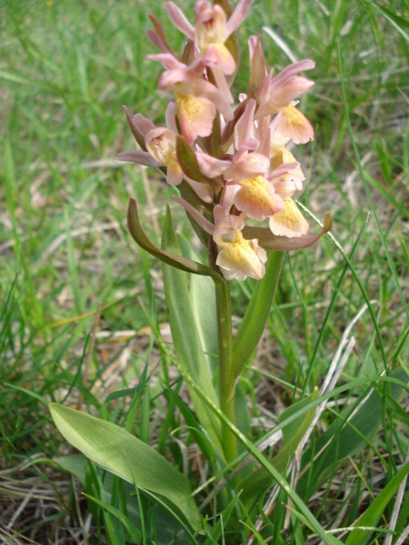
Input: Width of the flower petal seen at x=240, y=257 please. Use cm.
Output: 1.7cm
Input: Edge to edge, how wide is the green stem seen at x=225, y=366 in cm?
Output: 0.5cm
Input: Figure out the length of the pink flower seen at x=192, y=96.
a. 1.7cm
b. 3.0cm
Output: b.
